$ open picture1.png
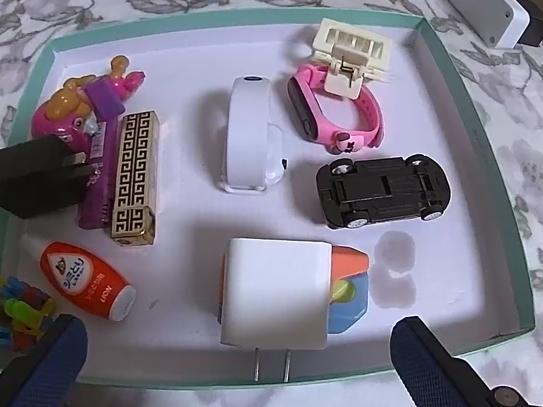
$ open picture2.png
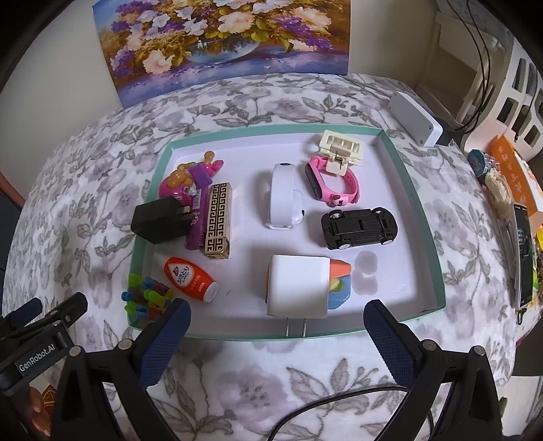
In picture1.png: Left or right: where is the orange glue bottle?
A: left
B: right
A
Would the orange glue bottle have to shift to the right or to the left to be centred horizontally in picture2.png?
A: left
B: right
B
